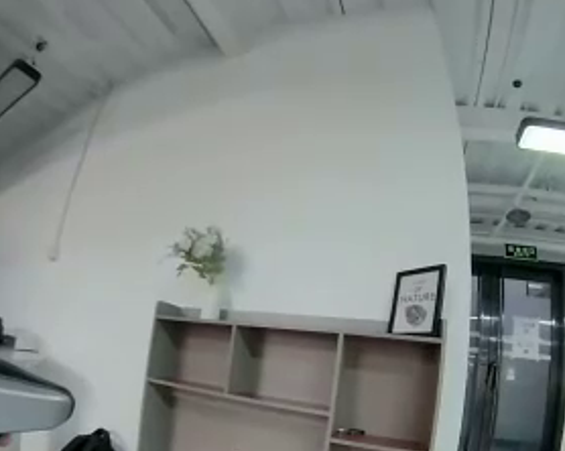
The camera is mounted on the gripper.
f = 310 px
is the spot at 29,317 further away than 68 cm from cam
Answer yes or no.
Yes.
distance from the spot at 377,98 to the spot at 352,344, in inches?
About 38.0 in.
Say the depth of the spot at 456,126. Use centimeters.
About 110.6 cm.
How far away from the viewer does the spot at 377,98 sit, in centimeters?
About 126.4 cm.
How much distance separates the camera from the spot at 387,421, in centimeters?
About 72.4 cm.
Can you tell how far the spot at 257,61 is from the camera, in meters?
About 1.619 m.
